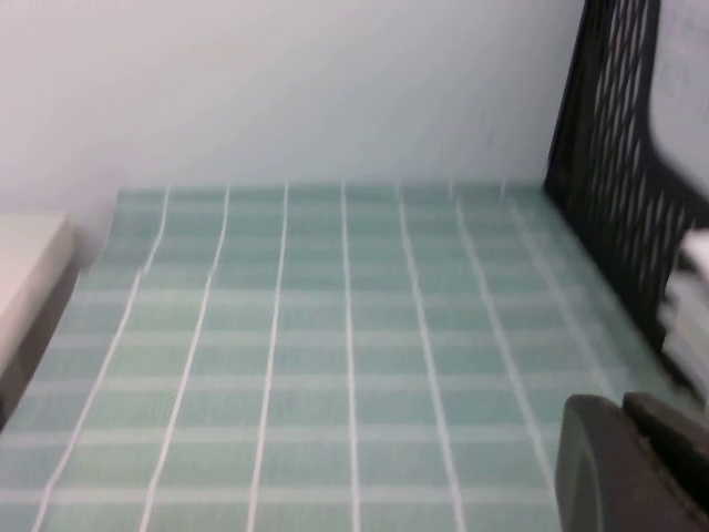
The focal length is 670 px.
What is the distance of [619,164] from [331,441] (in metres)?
0.275

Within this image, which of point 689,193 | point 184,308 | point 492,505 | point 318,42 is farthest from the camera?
point 318,42

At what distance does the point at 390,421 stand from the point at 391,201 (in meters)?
0.259

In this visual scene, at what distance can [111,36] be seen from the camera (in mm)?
508

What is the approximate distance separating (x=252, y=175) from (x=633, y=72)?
308 millimetres

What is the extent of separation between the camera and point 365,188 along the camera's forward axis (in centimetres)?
59.8

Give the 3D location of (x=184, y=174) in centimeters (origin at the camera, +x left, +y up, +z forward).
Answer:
(14.6, 8.4, 57.4)

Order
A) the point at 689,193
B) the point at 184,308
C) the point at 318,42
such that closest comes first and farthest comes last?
1. the point at 689,193
2. the point at 184,308
3. the point at 318,42

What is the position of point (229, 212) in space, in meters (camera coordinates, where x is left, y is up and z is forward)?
(0.104, 0.050, 0.555)

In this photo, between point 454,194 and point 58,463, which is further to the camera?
point 454,194

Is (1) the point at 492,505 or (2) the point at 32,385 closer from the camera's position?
(1) the point at 492,505

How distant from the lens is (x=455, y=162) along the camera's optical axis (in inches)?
23.58

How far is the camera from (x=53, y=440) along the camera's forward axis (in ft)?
1.146

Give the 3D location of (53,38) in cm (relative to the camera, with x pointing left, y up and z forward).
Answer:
(22.4, 17.5, 50.4)

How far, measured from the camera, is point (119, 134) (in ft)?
1.803

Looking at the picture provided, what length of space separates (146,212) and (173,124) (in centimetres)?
7.4

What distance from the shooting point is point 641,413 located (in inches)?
4.09

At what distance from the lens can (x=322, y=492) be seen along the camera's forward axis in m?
0.326

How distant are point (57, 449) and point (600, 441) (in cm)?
31.7

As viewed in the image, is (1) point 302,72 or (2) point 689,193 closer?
(2) point 689,193

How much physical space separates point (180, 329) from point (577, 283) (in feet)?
0.913

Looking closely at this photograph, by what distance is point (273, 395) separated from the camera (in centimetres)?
38.3

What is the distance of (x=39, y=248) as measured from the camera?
519mm
